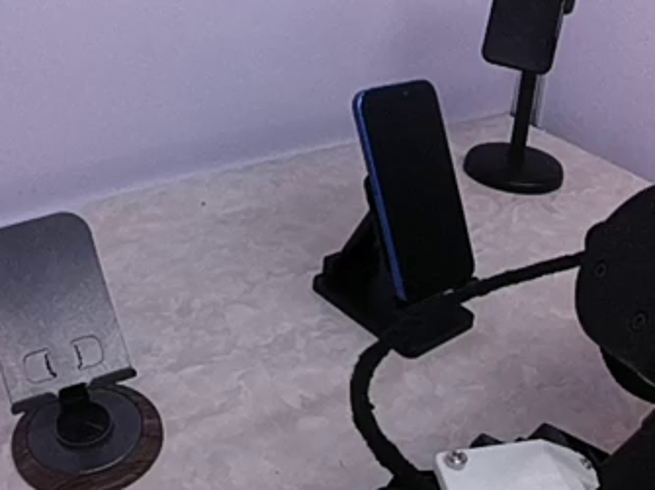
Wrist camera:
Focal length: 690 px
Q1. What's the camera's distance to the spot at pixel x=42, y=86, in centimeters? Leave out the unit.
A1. 60.8

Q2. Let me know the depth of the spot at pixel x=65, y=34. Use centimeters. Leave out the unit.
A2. 59.9

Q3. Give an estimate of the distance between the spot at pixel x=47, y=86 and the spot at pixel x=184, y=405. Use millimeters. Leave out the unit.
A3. 360

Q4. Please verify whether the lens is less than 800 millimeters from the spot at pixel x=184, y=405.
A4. yes

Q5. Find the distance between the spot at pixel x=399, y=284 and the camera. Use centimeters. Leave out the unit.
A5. 45.3

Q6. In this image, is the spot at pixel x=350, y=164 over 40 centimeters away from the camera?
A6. yes

